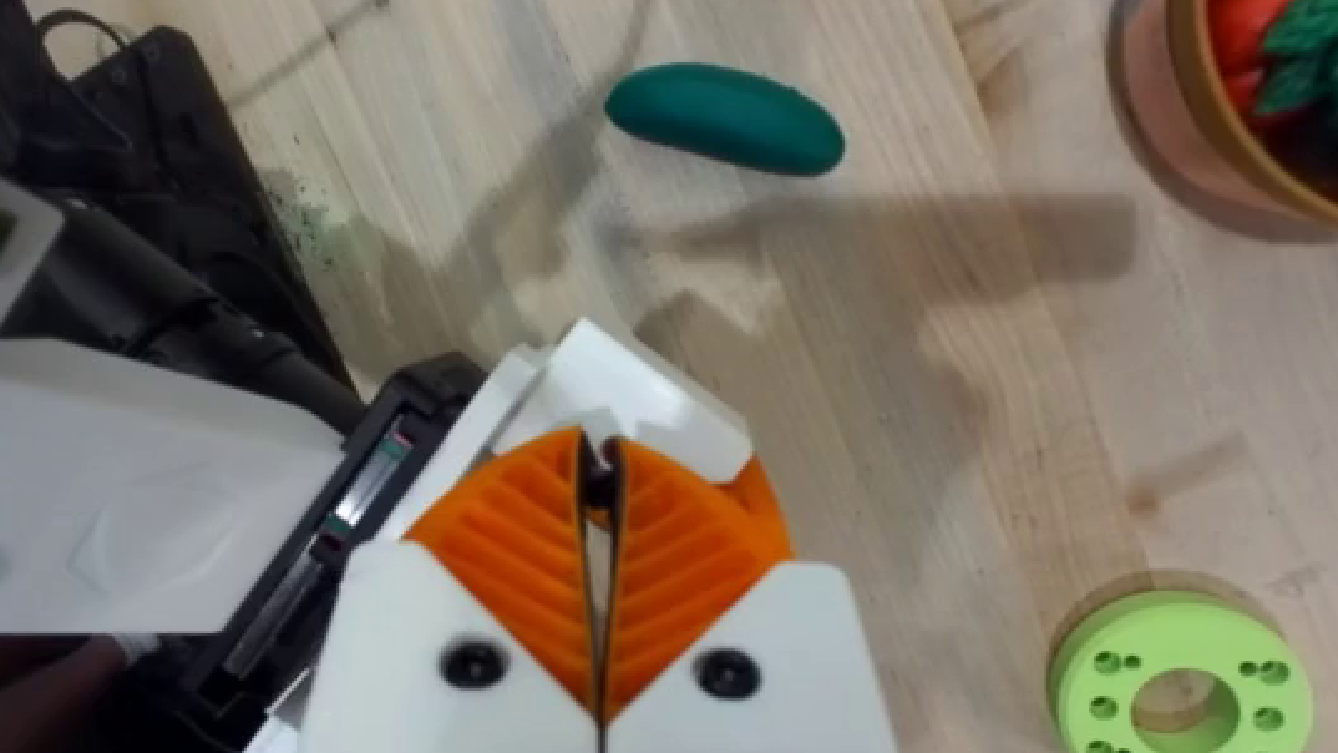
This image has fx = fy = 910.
distance from camera to the green vegetable near x=723, y=115?
Answer: approx. 334 millimeters
What's the overall length of the green vegetable near x=723, y=115?
Answer: approx. 89 millimeters
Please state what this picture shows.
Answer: The picture shows a white and orange gripper above a wooden surface on which several objects, including a dark green elongated item, have been placed.
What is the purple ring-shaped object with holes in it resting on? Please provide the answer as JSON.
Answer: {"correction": "The ring-shaped object with holes is light green, not purple.", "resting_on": "a wooden surface"}
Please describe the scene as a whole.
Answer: A gripper with white jaws and ribbed orange tips extends over a light wooden surface. A dark green elongated object, a light green ring with holes, and a round container holding red and green items are arranged around it. Black and white mechanical equipment occupies the left side of the view, and shadows fall across the wood.
